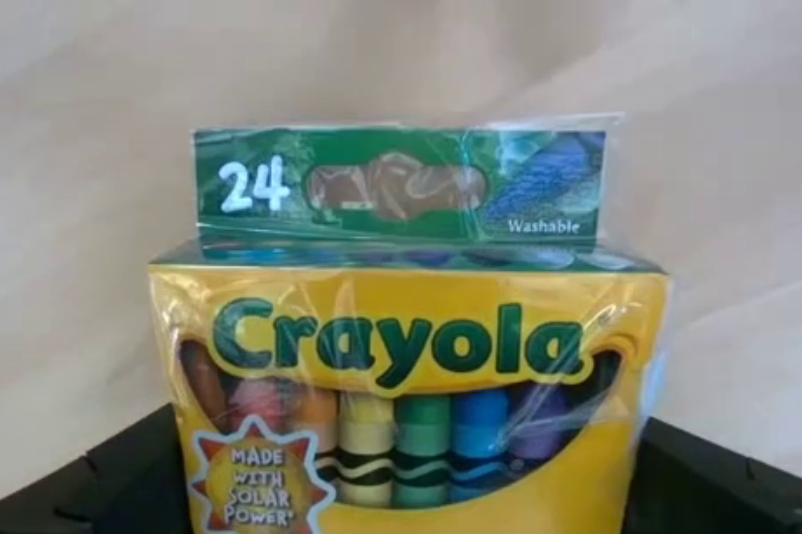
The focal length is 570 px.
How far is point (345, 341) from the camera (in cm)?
7.6
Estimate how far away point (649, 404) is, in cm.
8.0
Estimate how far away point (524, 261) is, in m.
0.079
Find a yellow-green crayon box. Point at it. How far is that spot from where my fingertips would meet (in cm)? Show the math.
Where the fingertips would meet: at (386, 418), depth ≈ 11.0 cm
Yellow-green crayon box: at (407, 327), depth ≈ 7.5 cm
Ahead = object depth − fingertip depth = 7.5 − 11.0 = -3.5 cm
Right of the fingertips ≈ 0.0 cm
Down from the fingertips ≈ -1.8 cm
Straight-line distance = √(ahead² + right² + down²) = √((-3.5)² + 0.0² + (-1.8)²) = 3.9 cm
